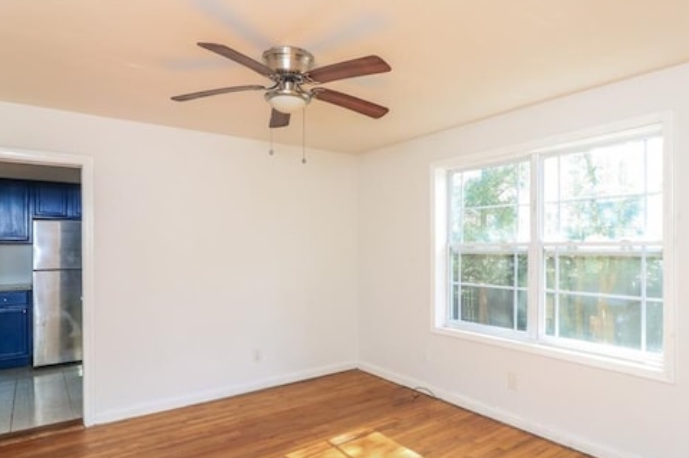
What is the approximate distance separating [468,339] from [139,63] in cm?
324

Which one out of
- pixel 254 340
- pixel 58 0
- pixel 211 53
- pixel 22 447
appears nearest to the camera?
pixel 58 0

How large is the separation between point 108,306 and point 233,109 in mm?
1949

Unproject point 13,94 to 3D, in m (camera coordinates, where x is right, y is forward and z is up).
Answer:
(-2.32, 3.16, 0.94)

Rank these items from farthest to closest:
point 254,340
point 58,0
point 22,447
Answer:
point 254,340 → point 22,447 → point 58,0

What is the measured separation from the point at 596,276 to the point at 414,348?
6.37 feet

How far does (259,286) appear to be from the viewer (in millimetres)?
4428

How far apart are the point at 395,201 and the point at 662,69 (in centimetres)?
257

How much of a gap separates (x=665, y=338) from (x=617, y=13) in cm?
190

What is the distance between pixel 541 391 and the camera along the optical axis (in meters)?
3.16

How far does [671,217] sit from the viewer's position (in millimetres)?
2570

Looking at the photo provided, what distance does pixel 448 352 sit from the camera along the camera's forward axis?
3.95 m

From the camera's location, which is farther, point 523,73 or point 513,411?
point 513,411

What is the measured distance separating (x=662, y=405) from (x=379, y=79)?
2.71 metres

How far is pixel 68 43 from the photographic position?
2.37 metres

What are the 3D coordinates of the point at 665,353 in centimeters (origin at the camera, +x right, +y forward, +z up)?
(199, 253, -77)

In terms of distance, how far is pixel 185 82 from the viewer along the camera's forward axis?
9.55ft

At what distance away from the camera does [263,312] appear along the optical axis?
4438mm

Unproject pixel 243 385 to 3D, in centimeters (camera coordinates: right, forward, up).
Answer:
(-101, 426, -158)

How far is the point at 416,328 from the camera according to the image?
4.33 metres

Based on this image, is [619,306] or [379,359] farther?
[379,359]

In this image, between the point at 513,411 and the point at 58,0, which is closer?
the point at 58,0

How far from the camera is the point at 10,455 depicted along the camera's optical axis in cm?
301
